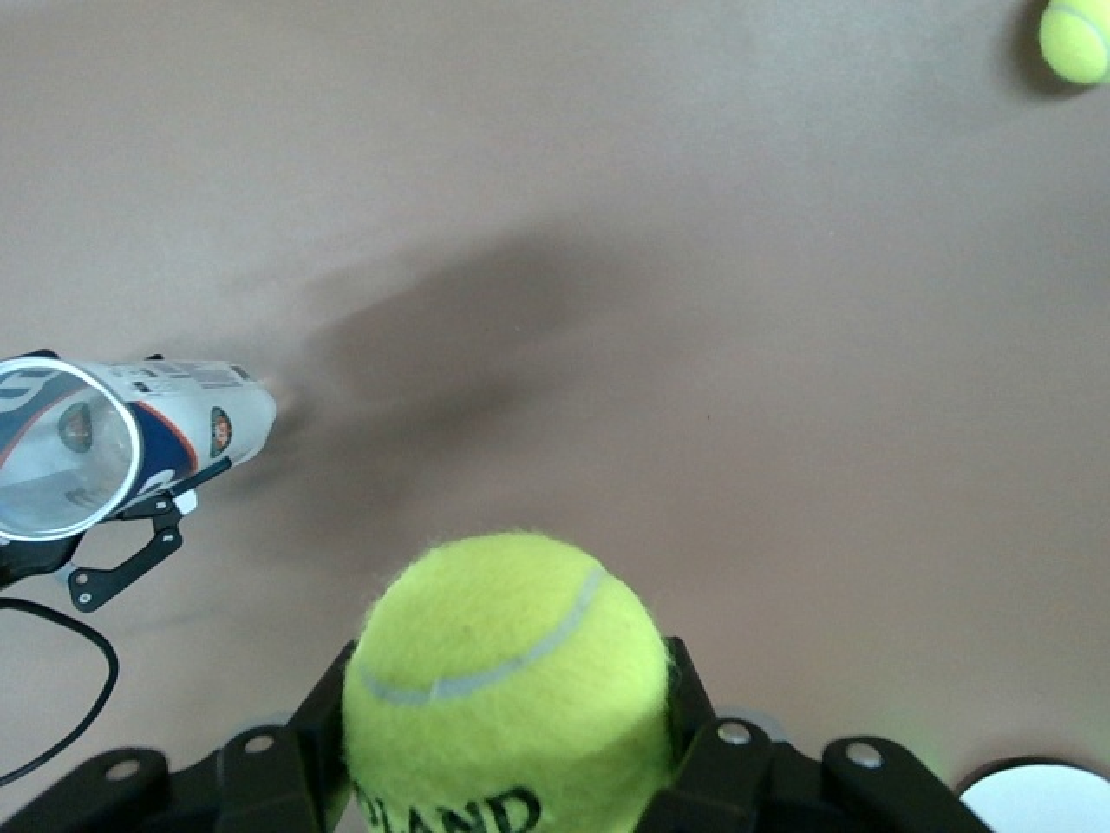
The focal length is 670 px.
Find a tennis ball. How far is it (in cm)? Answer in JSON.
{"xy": [507, 677], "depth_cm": 10.7}
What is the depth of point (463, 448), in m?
0.55
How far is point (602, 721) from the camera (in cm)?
10.7
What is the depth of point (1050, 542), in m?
0.51
